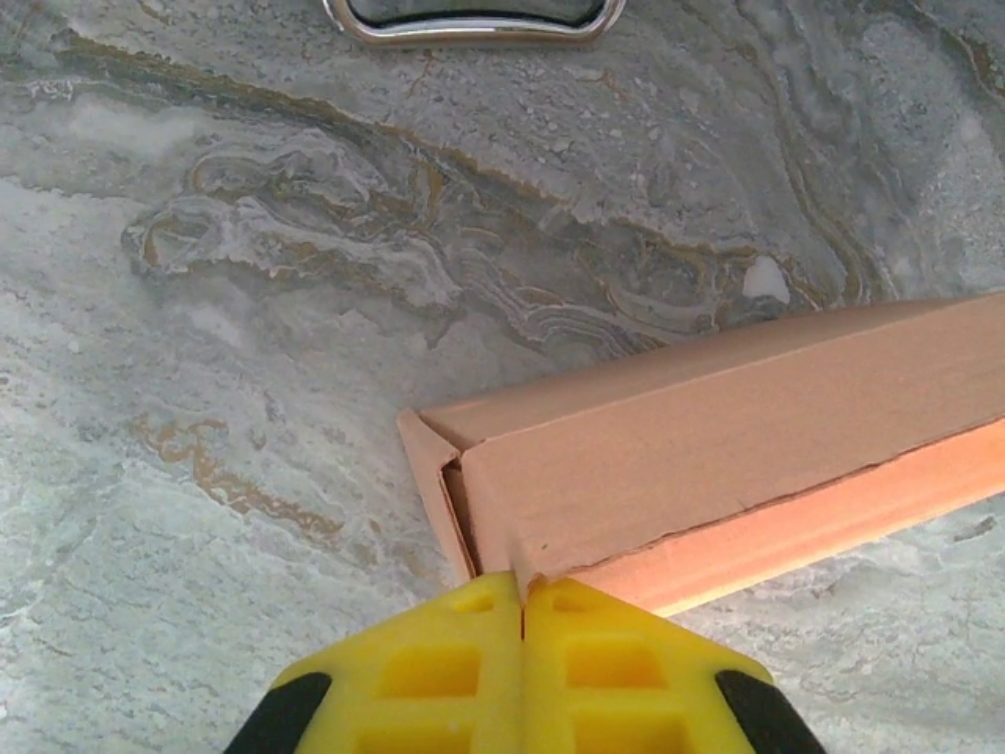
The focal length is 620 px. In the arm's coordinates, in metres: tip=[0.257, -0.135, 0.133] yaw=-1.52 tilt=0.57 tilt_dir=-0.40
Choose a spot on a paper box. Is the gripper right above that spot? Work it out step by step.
Paper box: at (724, 442)
Going straight down, the gripper lands at: (426, 504)
Gap right in the image ≈ 0.043 m
Gap up in the image ≈ 0.024 m
Image right, in the arm's axes = (cos(yaw), sin(yaw)) = (cos(-1.52), sin(-1.52)) = (0.051, -0.999)
Image up, in the arm's axes = (-sin(yaw), cos(yaw)) = (0.999, 0.051)
Move = gap right × image right + gap up × image up = 0.043 × (0.051, -0.999) + 0.024 × (0.999, 0.051) = (0.026, -0.042) m
Target = tip + move = (0.257, -0.135) + (0.026, -0.042) = (0.283, -0.177) m
Distance to move = √(0.026² + (-0.042)²) = 0.049 m
Lined up (within 0.02 m)? 0.049 ≥ 0.02, so no
